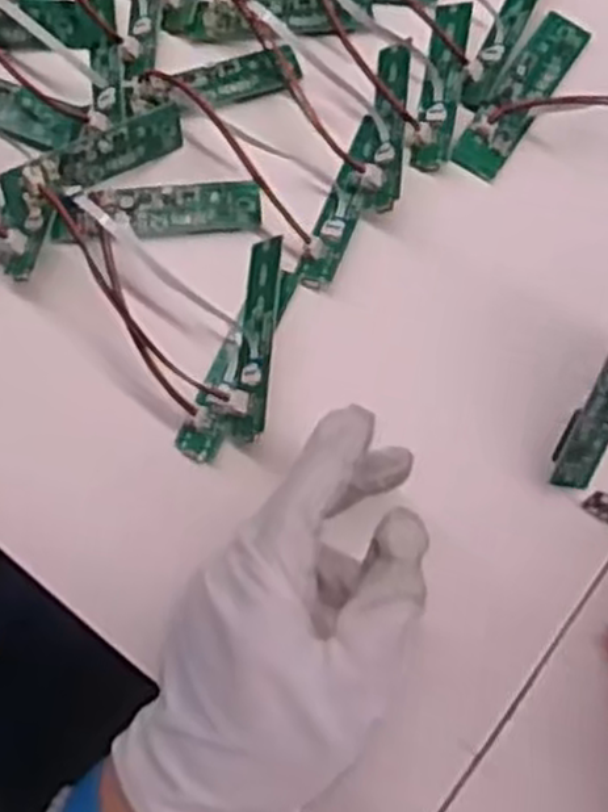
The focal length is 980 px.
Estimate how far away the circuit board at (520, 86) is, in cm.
41.8
